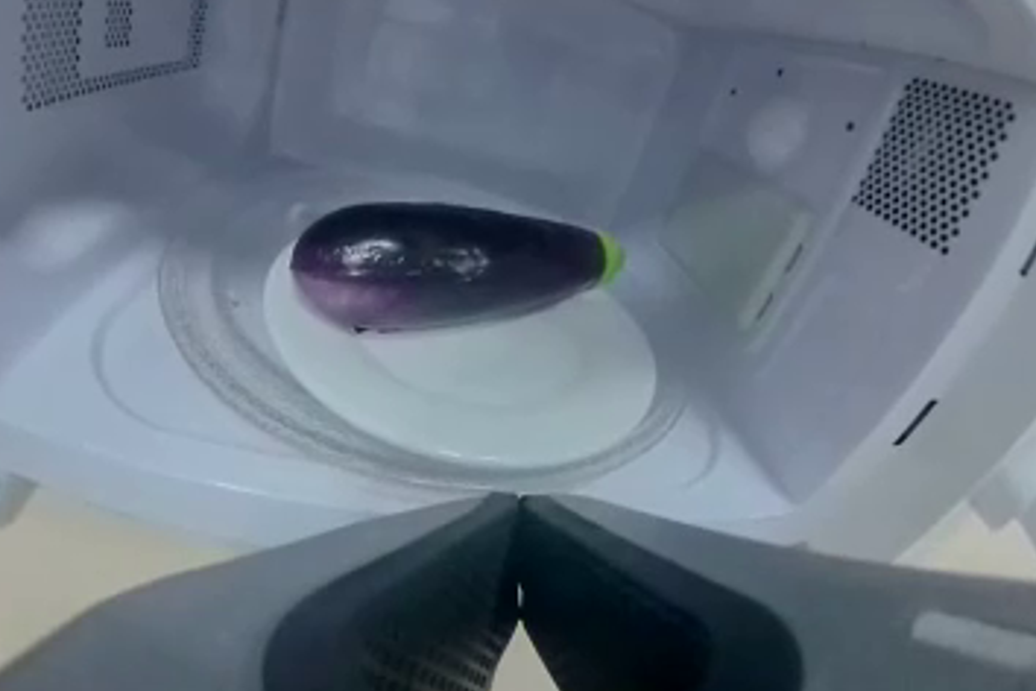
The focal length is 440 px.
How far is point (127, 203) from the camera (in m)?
0.156
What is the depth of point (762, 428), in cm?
17.2
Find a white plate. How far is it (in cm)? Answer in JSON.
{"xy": [484, 390], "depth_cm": 15.6}
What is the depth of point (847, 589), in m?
0.048
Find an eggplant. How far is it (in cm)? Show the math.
Position in the image: (449, 264)
Edges: (455, 206), (455, 326)
Size in pixels = 326 - 206 = 120 px
Physical size ~ 4.4 cm
Depth = focal length * physical size / size in pixels = 440 * 4.4 / 120 = 16.1 cm
